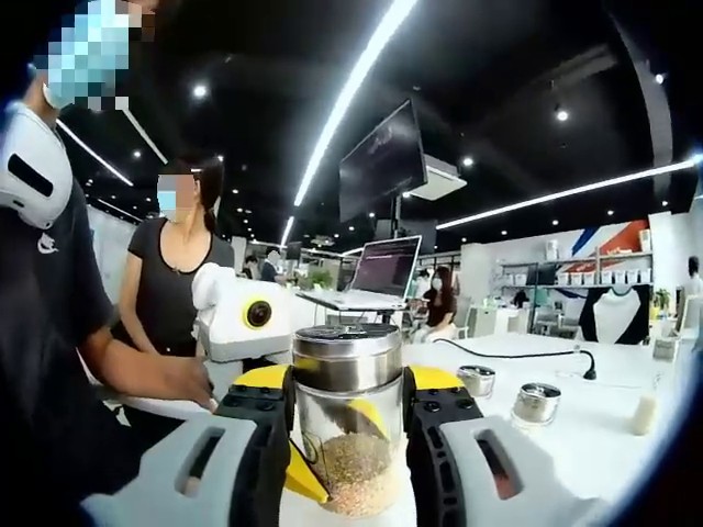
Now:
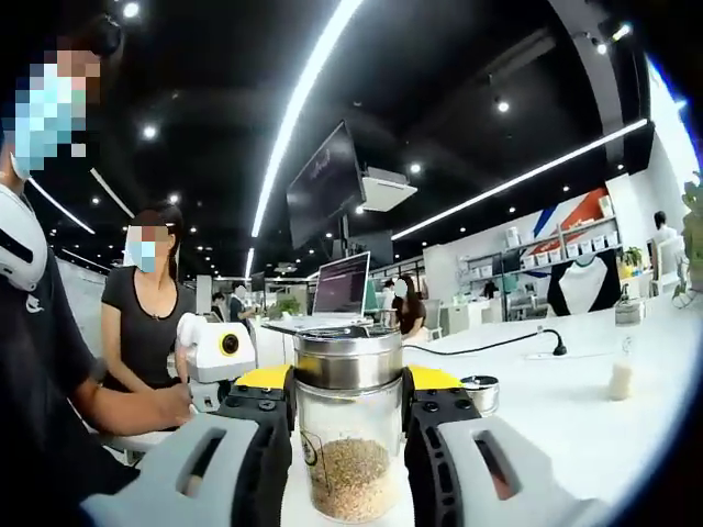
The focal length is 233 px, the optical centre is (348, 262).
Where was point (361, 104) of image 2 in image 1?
[421, 89]
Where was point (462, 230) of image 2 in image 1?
[504, 233]
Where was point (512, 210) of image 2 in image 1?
[555, 223]
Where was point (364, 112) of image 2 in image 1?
[422, 98]
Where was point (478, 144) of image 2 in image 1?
[532, 149]
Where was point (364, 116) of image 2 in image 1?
[422, 102]
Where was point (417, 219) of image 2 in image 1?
[463, 213]
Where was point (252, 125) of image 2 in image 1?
[305, 95]
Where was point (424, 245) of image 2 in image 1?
[463, 241]
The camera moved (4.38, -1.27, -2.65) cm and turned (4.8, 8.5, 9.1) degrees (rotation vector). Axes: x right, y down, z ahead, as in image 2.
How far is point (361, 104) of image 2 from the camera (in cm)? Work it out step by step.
Match in image 1: (421, 89)
Lens distortion: too large to triangulate
Depth: about 218.9 cm
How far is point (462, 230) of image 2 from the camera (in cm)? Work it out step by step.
Match in image 1: (504, 233)
Lens distortion: too large to triangulate
Depth: about 547.1 cm
